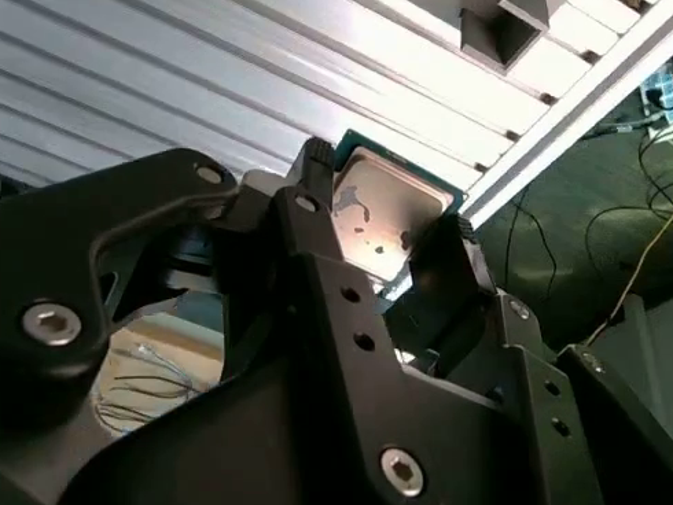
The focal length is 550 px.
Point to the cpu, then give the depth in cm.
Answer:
(383, 202), 14.7 cm

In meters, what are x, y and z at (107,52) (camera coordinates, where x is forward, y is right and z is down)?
(0.375, -0.157, -0.138)

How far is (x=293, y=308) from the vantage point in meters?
0.088

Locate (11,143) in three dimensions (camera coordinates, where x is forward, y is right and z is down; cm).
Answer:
(44.6, -26.5, -8.9)

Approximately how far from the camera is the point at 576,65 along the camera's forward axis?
1.128 ft

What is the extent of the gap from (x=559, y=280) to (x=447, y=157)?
4.873 ft

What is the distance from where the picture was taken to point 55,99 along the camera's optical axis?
1.341 feet

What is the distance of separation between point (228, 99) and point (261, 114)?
26 millimetres

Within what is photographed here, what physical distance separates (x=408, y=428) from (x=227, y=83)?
35.4 cm

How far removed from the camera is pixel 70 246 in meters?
0.076

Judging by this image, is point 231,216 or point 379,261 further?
point 379,261

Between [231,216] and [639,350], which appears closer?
[231,216]

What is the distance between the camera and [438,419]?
82 millimetres

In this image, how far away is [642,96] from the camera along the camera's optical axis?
1.232 meters

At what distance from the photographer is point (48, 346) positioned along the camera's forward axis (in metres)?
0.062

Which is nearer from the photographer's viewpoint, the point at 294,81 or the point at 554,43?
the point at 554,43

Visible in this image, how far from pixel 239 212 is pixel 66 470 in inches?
2.38

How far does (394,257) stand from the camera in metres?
0.156
